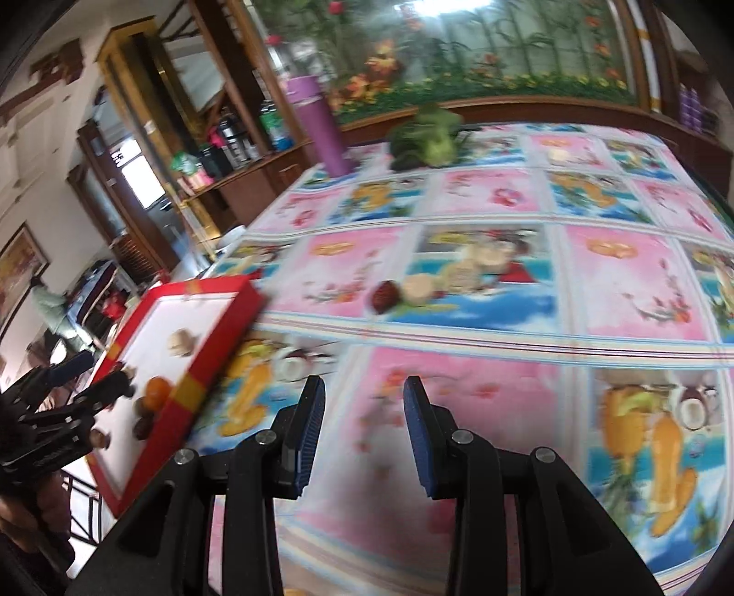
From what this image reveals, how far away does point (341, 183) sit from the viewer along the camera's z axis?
466 mm

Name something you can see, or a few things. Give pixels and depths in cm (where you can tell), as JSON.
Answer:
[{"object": "tabletop", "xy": [610, 294]}, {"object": "dark red fruit", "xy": [384, 296], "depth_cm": 21.1}, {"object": "pale biscuit", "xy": [420, 289], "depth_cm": 20.2}]

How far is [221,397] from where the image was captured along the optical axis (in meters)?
0.209

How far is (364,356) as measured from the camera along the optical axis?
0.193 meters

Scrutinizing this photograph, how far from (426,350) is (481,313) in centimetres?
4.7

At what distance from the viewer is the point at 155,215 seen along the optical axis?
334.9 centimetres

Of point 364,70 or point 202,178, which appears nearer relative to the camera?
point 364,70

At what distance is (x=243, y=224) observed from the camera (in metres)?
1.664

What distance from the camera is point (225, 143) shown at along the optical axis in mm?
1427

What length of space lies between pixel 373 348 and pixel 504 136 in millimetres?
461

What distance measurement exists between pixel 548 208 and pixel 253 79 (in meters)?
1.735

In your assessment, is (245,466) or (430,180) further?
(430,180)

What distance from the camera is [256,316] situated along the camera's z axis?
0.896ft

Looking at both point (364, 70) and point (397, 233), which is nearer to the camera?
point (397, 233)

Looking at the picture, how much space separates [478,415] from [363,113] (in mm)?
1391

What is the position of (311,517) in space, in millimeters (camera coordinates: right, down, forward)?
(-28, 113, 122)

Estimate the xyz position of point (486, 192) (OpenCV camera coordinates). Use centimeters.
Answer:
(14.3, -13.7, 28.8)

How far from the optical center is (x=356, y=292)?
24.4 centimetres
